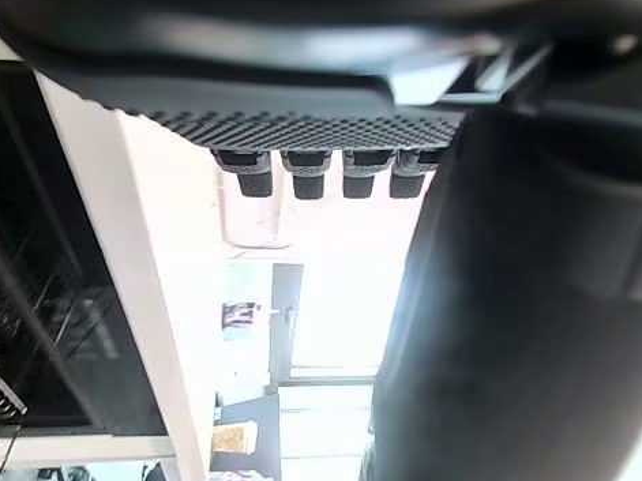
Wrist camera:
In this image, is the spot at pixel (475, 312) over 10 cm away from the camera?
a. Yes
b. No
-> b
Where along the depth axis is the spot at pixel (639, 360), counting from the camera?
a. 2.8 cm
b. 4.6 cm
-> b
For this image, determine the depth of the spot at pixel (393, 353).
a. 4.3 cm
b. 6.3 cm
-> b
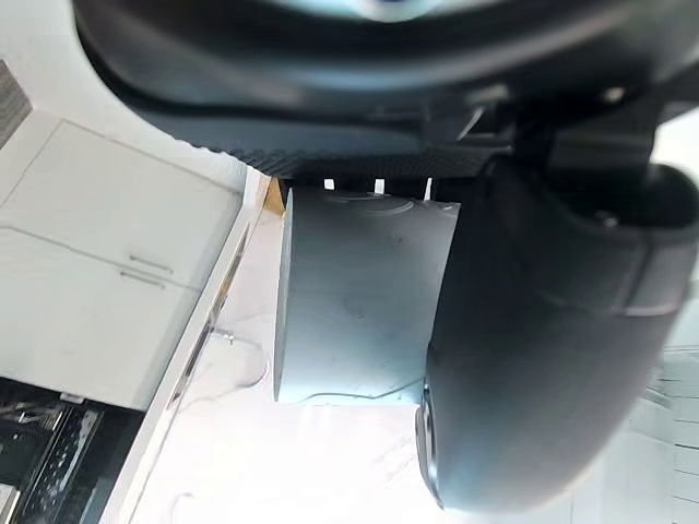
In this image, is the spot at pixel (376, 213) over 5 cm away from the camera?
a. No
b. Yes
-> b
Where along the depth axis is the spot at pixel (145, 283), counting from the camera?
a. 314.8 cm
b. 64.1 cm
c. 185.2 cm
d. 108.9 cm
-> d
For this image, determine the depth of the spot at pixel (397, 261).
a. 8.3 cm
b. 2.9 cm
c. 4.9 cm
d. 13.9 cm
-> a
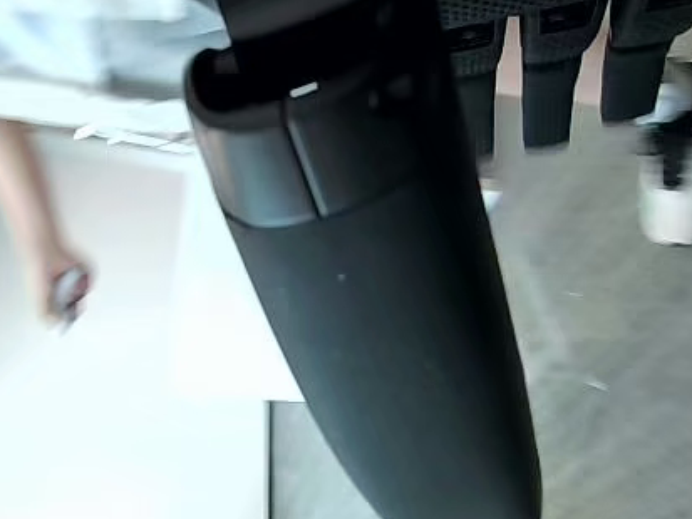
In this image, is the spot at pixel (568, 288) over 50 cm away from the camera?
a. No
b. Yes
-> b
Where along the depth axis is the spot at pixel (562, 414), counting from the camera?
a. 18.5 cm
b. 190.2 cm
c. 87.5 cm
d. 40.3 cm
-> c
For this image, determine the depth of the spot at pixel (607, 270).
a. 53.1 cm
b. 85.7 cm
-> b
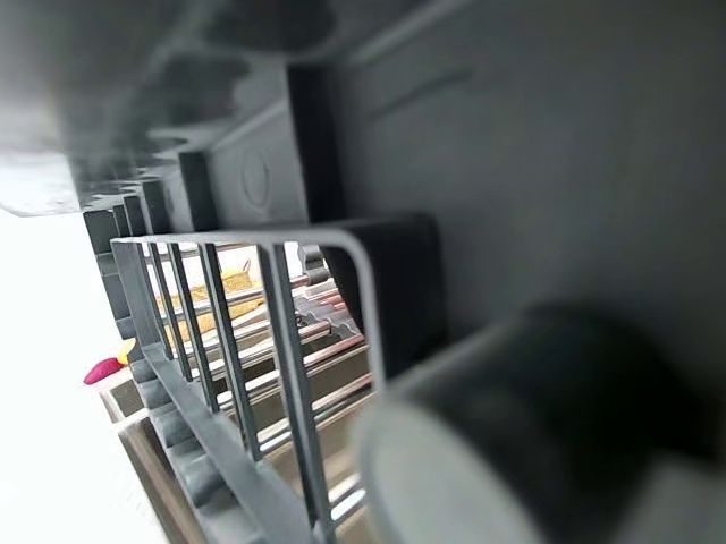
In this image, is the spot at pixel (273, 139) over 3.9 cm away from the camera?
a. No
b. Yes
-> b
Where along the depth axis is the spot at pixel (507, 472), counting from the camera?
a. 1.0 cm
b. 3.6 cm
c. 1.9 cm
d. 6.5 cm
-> b
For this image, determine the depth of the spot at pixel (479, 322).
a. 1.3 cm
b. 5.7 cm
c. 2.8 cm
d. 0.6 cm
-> b
